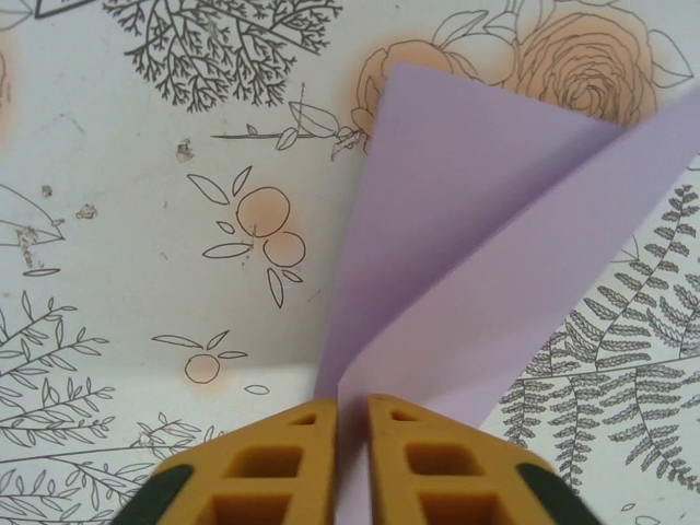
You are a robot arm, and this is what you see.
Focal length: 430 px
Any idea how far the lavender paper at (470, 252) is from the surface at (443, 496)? 6.2 centimeters.
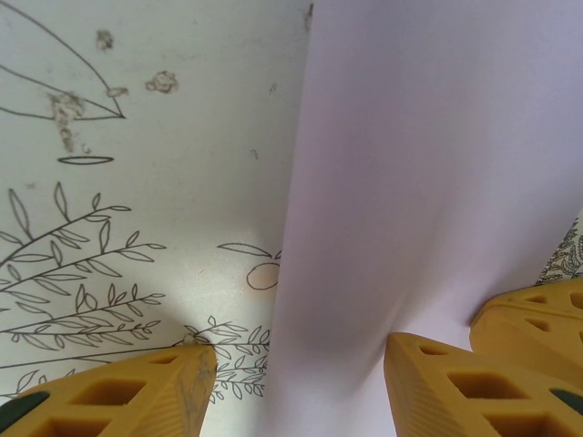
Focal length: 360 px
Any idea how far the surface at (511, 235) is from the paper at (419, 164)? 4.3 centimeters.
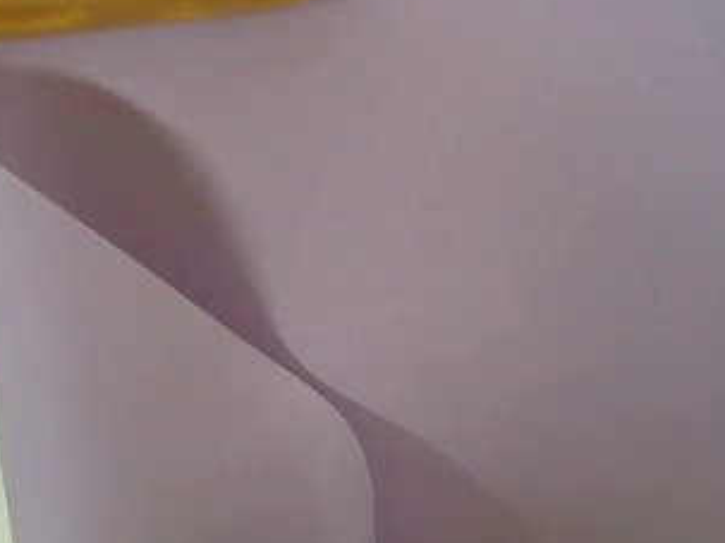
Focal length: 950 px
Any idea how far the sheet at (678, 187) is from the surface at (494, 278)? 1.9 centimeters.
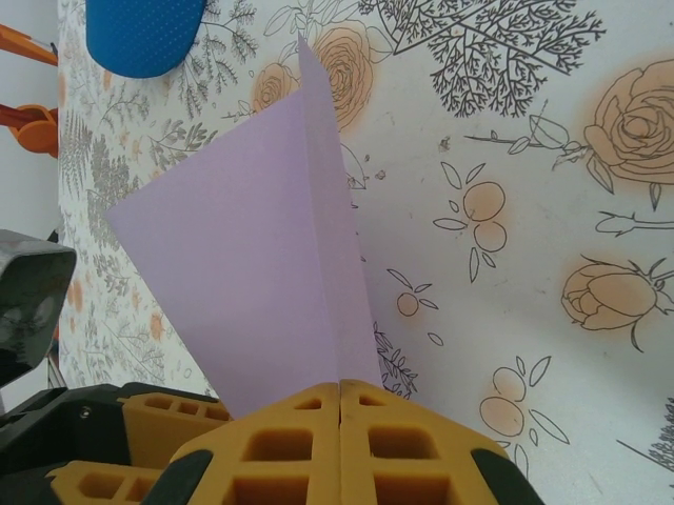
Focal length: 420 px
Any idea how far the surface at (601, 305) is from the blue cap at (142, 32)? 27.1 centimeters.
